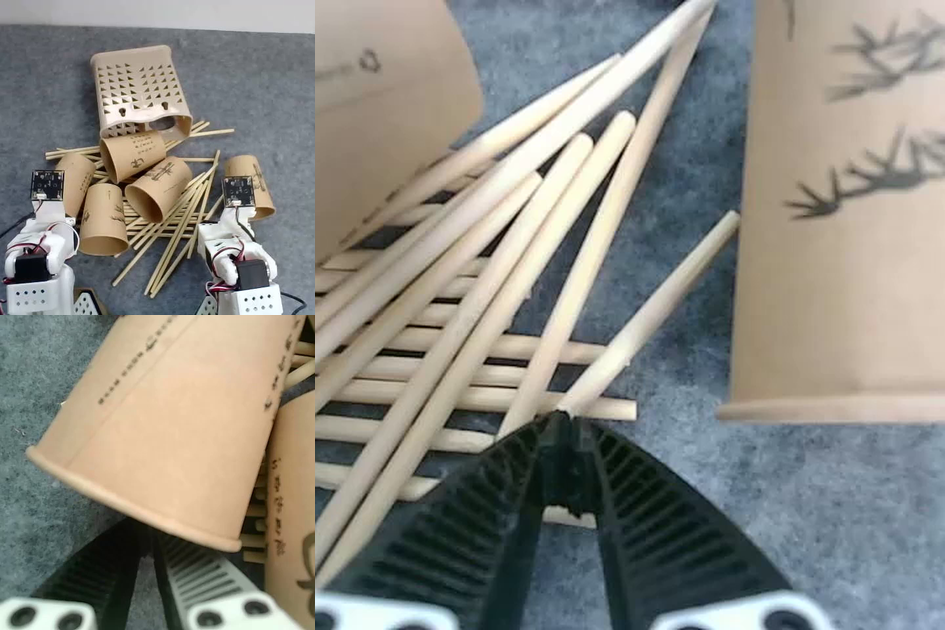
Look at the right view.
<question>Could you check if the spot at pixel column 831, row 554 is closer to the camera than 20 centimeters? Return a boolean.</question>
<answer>true</answer>
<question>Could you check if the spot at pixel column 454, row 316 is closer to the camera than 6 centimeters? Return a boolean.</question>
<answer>false</answer>
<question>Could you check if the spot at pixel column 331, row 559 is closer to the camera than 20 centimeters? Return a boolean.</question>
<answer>true</answer>
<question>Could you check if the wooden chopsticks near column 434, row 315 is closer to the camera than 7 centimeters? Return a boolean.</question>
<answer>false</answer>
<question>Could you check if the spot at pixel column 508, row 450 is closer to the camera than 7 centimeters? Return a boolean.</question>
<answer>false</answer>
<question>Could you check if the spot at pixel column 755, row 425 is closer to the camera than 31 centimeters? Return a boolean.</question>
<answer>true</answer>
